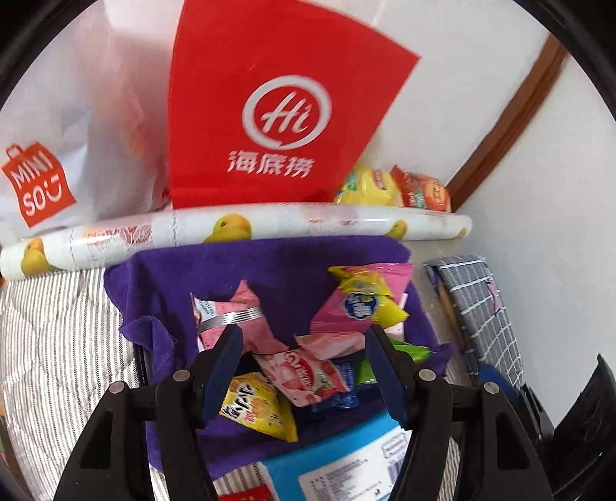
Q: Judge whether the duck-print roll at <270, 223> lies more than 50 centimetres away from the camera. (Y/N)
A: N.
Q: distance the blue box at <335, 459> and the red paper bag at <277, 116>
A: Just about 30.2 centimetres.
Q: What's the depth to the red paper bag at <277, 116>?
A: Approximately 19.1 centimetres.
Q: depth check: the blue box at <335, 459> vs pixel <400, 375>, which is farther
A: The blue box at <335, 459> lies farther out.
